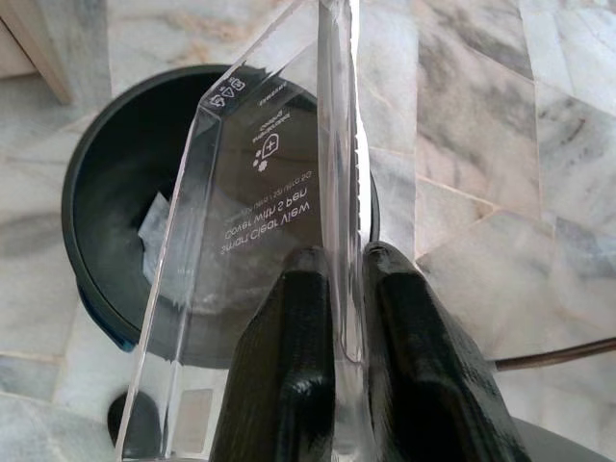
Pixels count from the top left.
What's the camera depth reading for the surface at (22, 238), in meters?
Answer:
0.541 meters
Please determine how far apart the surface at (522, 189) and the surface at (508, 108) are. Measure in meters.
Answer:
0.187 meters
Estimate the real-world distance between the surface at (22, 238) and the surface at (399, 197). Measure in meters.
Answer:
0.609 meters
